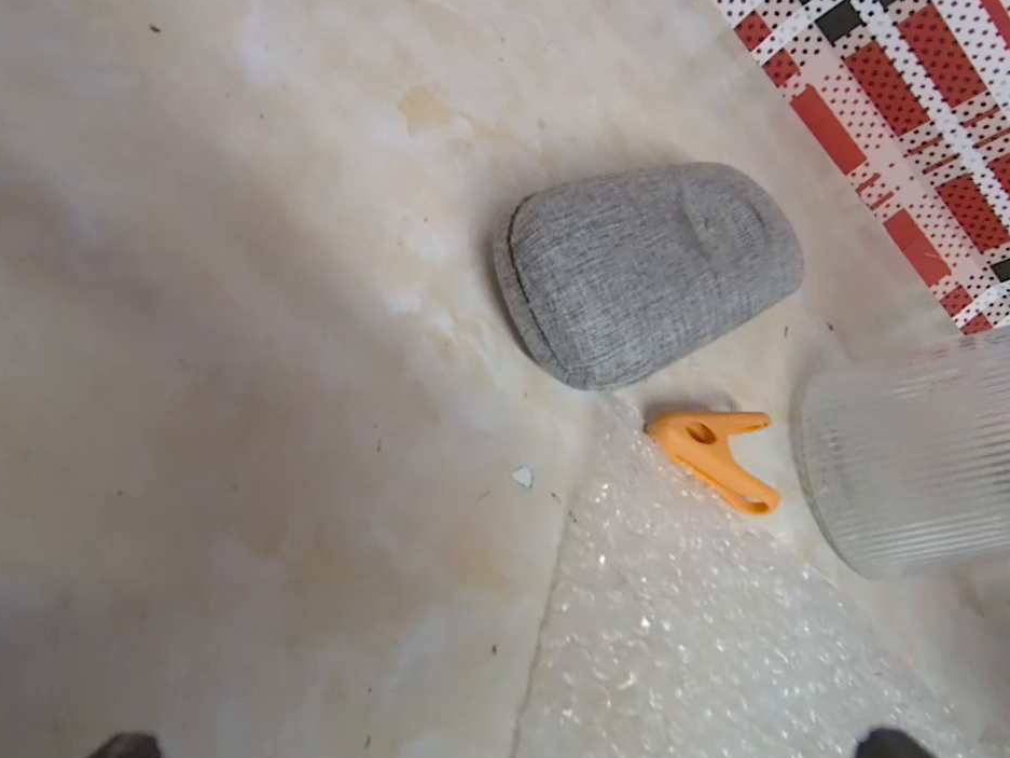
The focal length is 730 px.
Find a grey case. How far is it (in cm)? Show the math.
Position in the image: (639, 262)
Edge pixels: (598, 178), (692, 350)
Size in pixels = √((692 - 598)² + (350 - 178)²) = 196 px
Actual size ≈ 5.6 cm
Depth = focal length · actual size / size in pixels = 730 · 5.6 / 196 = 20.9 cm
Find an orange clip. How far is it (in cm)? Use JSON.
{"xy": [690, 437], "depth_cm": 25.0}
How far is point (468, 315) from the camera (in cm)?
21.2
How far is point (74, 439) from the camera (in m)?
0.136
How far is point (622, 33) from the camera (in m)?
0.329
